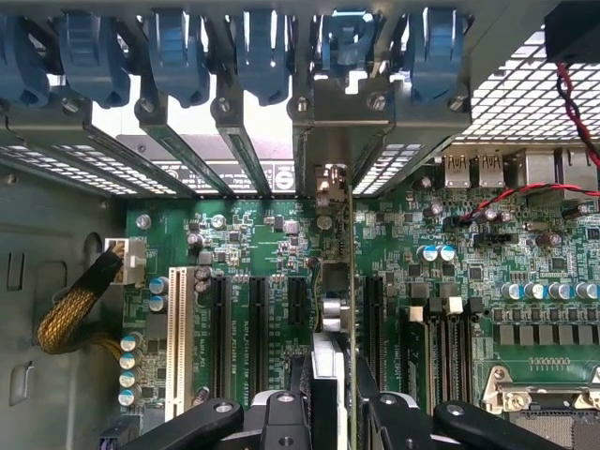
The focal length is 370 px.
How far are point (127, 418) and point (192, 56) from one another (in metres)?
0.188

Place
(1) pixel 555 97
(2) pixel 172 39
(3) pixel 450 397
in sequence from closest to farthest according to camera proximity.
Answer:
(2) pixel 172 39, (1) pixel 555 97, (3) pixel 450 397

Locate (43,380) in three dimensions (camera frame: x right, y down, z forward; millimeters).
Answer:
(-106, 63, 151)

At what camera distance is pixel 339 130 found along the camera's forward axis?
0.103 m

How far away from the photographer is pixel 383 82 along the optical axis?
0.096 meters

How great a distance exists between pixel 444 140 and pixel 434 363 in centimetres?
13.3

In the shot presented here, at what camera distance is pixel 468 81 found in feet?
0.325

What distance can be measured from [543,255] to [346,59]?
177 millimetres

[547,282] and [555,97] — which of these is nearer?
[555,97]

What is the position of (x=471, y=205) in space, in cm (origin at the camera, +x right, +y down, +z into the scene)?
(9.6, -1.3, 20.6)

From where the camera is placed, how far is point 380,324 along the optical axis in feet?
0.647

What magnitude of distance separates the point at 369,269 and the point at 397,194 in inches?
1.76

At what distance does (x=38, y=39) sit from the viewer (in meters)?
0.089

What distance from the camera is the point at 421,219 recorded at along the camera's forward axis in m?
0.206

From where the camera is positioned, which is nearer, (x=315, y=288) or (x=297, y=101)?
(x=297, y=101)

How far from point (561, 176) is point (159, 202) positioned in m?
0.209

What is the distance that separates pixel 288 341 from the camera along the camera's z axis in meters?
0.200

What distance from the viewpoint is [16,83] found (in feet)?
0.285

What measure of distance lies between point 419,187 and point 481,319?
80 millimetres

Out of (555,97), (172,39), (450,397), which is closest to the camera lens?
(172,39)

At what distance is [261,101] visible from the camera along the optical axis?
93 mm

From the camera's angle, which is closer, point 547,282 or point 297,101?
point 297,101

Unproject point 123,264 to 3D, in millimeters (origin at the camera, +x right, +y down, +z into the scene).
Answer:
(-86, 17, 179)
